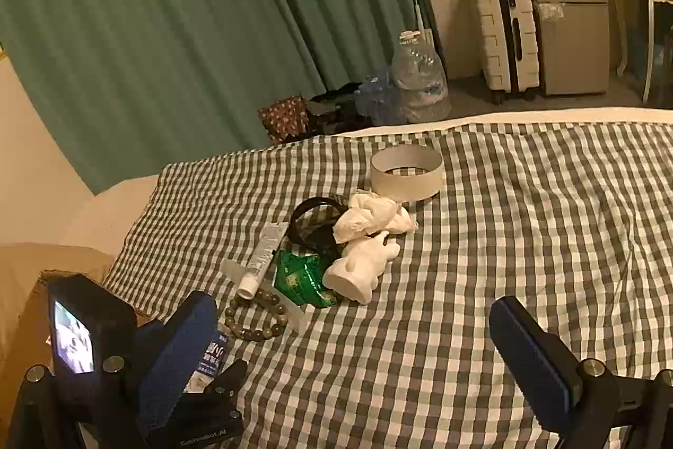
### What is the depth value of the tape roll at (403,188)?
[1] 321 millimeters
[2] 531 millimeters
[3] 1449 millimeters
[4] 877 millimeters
1

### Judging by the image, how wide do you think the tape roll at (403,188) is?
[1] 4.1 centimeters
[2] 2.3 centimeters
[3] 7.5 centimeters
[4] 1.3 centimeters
3

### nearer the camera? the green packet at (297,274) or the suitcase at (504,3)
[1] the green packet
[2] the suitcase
1

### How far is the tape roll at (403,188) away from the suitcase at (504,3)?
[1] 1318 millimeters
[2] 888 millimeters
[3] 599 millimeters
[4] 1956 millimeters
1

